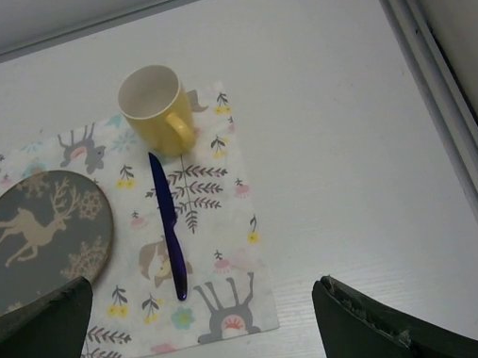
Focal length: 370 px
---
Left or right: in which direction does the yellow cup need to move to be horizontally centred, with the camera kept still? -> Right
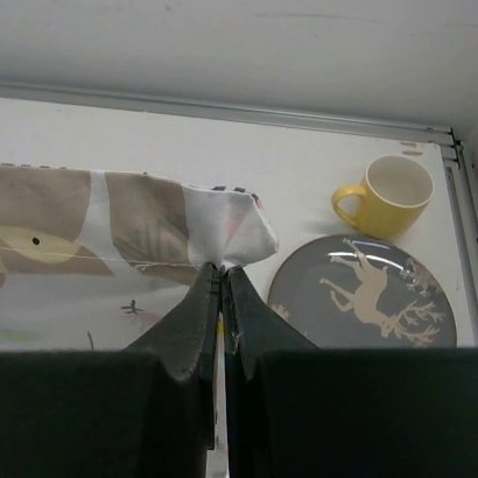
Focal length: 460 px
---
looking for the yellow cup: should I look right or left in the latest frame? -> Right
